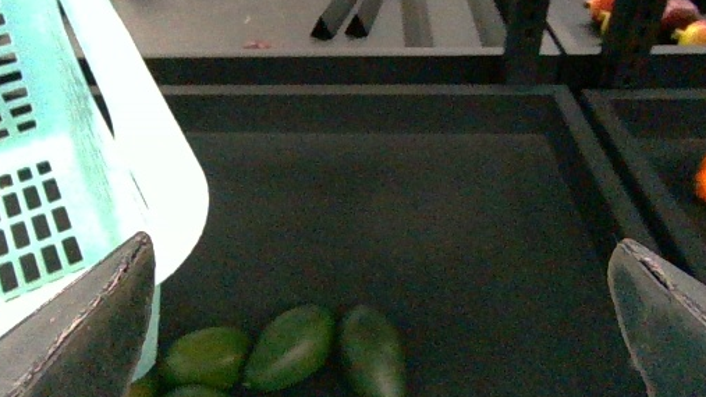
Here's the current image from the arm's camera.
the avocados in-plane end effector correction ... left: 1.8 in, then down: 12.9 in
